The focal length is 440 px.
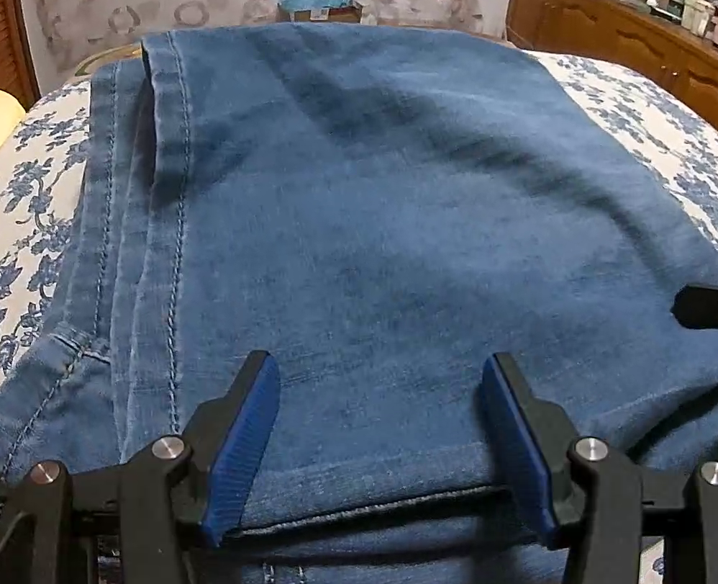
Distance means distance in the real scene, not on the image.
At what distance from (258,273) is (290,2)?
6.075 ft

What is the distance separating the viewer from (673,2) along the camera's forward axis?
1157 mm

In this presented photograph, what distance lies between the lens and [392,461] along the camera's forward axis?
0.318 ft

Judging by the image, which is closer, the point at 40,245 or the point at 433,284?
the point at 433,284

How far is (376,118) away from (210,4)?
188.1 centimetres

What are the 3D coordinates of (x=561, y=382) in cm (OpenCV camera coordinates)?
(5.7, 2.6, 11.5)

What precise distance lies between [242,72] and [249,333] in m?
0.124

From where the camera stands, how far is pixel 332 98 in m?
0.180

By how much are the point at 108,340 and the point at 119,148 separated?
9.5 centimetres

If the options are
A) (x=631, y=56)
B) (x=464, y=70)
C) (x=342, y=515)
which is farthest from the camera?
(x=631, y=56)

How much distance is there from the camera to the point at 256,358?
106 millimetres

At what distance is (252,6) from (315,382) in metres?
1.972

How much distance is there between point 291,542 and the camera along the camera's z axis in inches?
3.55

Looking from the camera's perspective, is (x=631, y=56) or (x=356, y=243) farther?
(x=631, y=56)

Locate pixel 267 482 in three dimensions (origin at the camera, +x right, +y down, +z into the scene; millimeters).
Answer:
(-21, 44, 94)

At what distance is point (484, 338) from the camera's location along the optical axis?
0.124m

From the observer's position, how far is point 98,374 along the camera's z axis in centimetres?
11.8

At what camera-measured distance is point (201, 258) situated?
0.140 m

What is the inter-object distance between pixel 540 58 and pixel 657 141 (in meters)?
0.162

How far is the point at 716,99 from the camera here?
3.022ft

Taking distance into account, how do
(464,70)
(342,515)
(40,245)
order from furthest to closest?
(464,70), (40,245), (342,515)

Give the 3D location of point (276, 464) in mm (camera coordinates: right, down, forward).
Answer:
(-20, 41, 100)

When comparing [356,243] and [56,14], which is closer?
[356,243]
